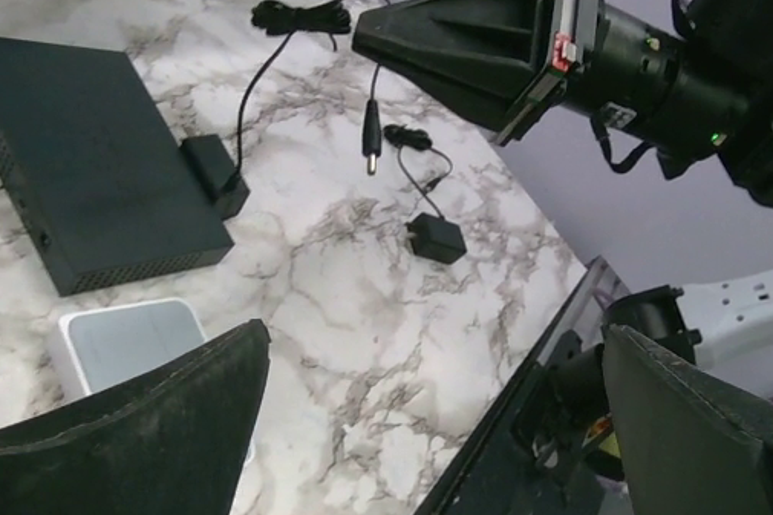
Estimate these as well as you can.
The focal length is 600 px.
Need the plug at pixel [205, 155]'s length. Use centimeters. The real-world length of the plug at pixel [205, 155] comes to approximately 5.7 cm.
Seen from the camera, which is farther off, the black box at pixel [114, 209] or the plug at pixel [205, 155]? Given the black box at pixel [114, 209] and the plug at pixel [205, 155], the farther one from the lens is the plug.
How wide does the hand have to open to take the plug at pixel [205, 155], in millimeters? To grasp the plug at pixel [205, 155], the gripper must open about 27 mm.
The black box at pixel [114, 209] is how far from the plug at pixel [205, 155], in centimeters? Taking depth into account, the plug at pixel [205, 155] and the black box at pixel [114, 209] are 7.7 cm apart.
